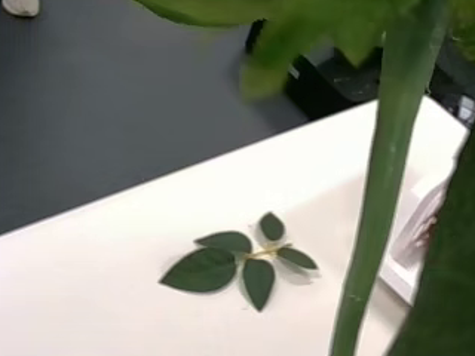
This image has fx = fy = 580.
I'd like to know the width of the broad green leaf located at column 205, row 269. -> approx. 0.039 m
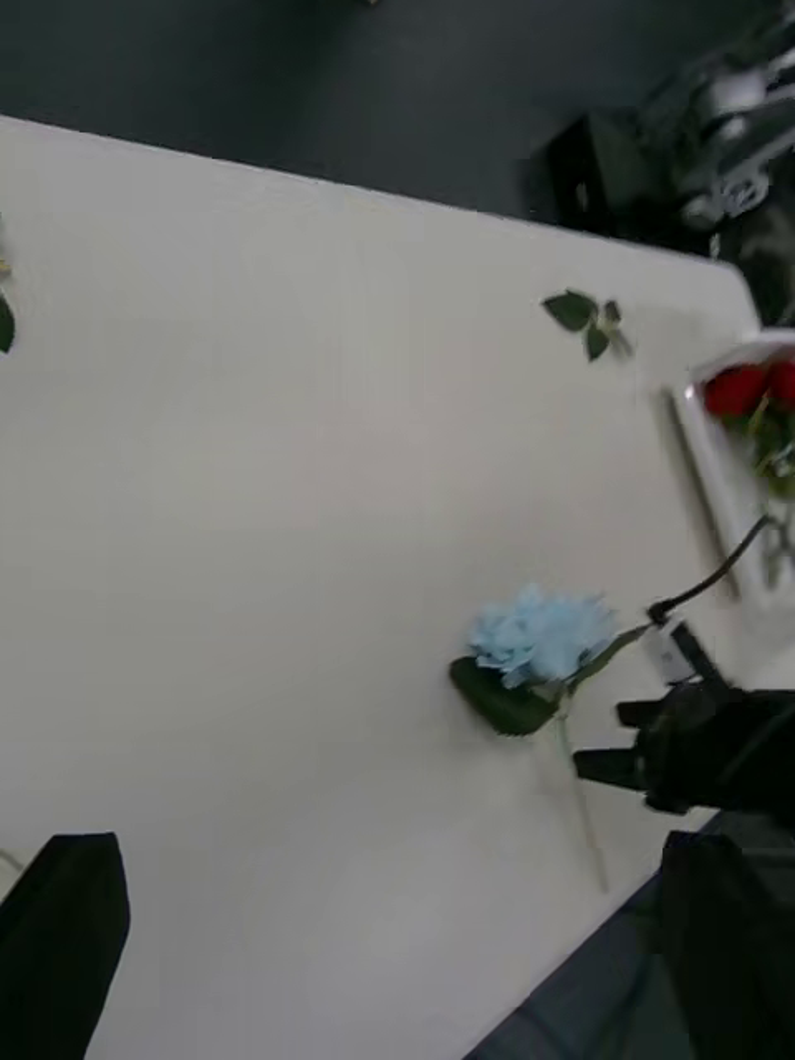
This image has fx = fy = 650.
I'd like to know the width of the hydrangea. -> approx. 0.118 m
